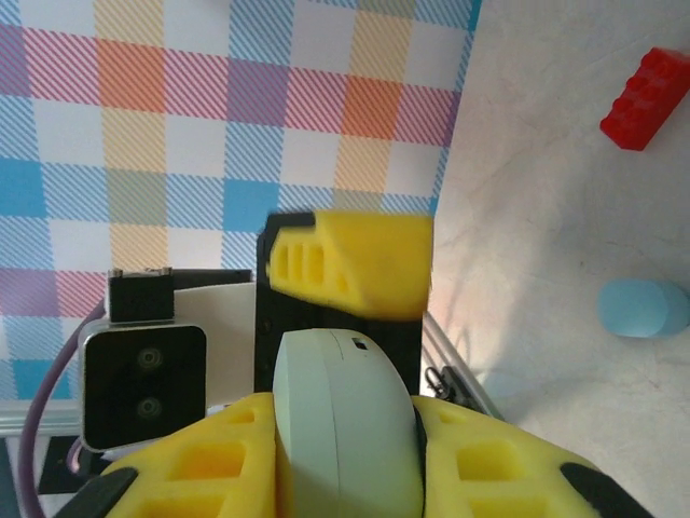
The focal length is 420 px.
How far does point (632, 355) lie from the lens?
31.9cm

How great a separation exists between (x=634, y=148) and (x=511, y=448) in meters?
0.339

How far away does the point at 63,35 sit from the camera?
1.836ft

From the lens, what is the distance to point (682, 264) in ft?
0.938

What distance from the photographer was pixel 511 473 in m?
0.064

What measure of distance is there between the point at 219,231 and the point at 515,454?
676 millimetres

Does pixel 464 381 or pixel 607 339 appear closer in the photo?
pixel 607 339

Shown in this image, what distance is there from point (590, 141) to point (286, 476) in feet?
1.344

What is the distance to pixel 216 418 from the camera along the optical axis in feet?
0.258

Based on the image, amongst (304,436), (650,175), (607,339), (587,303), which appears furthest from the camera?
(587,303)

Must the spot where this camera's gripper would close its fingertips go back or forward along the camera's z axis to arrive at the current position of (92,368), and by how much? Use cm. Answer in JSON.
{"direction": "forward", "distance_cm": 4.7}

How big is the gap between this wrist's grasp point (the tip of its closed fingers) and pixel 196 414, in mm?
89

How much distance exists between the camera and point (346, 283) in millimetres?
105

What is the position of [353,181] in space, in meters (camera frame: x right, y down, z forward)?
(0.022, -0.130, 0.701)

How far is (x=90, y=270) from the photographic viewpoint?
27.06 inches

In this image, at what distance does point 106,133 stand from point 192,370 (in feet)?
1.915

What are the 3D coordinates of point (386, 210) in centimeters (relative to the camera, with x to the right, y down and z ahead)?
(8.0, -8.5, 73.1)

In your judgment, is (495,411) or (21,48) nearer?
(495,411)

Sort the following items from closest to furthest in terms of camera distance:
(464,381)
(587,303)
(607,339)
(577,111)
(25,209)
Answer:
(607,339)
(587,303)
(577,111)
(464,381)
(25,209)

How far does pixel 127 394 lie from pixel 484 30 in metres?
0.608

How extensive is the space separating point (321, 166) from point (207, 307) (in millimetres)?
537

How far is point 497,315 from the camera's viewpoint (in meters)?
0.497

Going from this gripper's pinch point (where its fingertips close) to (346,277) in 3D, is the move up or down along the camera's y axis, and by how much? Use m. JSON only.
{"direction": "up", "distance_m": 0.031}

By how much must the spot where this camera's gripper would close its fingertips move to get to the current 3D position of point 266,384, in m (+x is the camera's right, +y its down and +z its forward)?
(-0.031, 0.015, 0.078)

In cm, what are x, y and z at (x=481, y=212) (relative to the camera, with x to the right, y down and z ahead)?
(18.2, -6.2, 54.6)

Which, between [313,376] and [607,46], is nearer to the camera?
[313,376]

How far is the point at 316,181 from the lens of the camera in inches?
27.21
